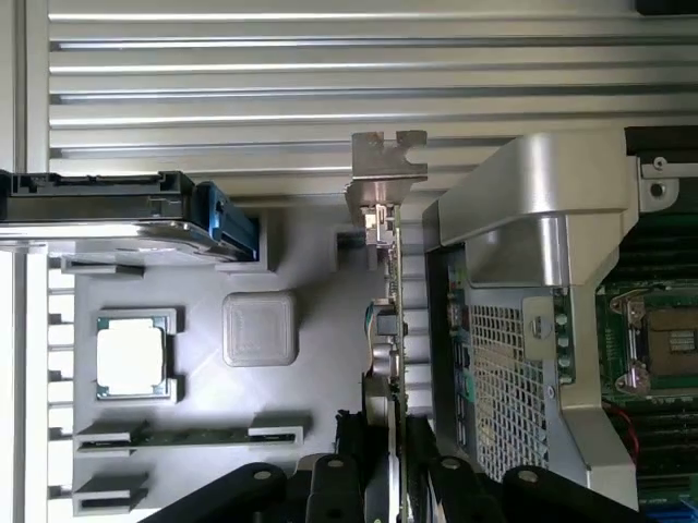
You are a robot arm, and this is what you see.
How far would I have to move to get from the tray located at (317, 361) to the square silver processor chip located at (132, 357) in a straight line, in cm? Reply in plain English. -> The distance of the tray located at (317, 361) from the square silver processor chip located at (132, 357) is about 12.3 centimeters.
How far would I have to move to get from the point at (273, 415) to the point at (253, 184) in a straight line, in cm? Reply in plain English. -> The distance of the point at (273, 415) from the point at (253, 184) is about 16.7 centimeters.
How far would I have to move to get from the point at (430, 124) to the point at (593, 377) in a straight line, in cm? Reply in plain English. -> The distance of the point at (430, 124) from the point at (593, 377) is about 22.5 centimeters.
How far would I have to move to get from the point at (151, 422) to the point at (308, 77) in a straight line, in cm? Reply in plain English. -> The distance of the point at (151, 422) from the point at (308, 77) is about 27.4 centimeters.
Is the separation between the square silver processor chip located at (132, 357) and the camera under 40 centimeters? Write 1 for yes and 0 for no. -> 1
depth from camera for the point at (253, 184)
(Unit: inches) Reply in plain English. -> The distance from the camera to the point at (253, 184) is 12.5 inches.
